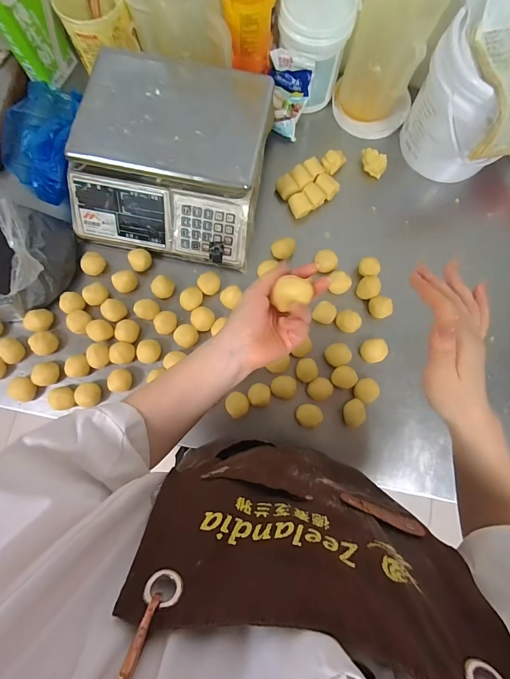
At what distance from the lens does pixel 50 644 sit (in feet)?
0.524

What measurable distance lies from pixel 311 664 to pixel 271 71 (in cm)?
83.4

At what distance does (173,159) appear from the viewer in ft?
1.780

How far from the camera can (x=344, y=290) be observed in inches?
23.83

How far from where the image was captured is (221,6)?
1.738 ft

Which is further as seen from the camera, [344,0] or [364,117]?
[364,117]

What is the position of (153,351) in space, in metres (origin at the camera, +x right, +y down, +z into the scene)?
(-0.184, 0.022, 0.578)

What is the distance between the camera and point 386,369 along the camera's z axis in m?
0.590

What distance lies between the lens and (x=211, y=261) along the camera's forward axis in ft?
2.013

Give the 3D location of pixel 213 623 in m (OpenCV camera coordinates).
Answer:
(-0.022, 0.148, 0.165)

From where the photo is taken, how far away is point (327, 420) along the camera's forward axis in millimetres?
594

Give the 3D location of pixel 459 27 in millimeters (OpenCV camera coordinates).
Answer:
(318, -484, 496)

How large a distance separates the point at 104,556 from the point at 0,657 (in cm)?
6.8

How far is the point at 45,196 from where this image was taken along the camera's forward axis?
0.589 meters

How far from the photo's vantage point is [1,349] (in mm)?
573

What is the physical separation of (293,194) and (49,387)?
1.925ft

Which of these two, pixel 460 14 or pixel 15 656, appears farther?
pixel 460 14

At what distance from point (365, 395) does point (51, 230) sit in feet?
2.142

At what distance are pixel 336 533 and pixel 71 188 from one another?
2.152 ft

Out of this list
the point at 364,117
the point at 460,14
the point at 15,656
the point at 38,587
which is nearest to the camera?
the point at 15,656

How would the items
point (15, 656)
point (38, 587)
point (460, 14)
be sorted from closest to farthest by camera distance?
point (15, 656) → point (38, 587) → point (460, 14)

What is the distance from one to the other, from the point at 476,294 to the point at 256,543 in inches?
12.91

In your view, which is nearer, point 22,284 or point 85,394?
point 22,284
